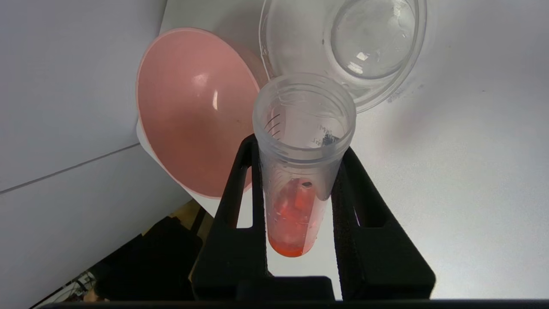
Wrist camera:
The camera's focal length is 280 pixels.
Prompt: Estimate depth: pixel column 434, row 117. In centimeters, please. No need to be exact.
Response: 22 cm

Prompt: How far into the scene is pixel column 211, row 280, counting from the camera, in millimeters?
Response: 65 mm

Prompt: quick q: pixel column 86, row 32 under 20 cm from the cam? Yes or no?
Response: no

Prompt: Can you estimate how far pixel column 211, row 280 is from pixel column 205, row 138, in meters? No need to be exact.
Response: 0.25 m

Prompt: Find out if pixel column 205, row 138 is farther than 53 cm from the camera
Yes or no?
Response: no

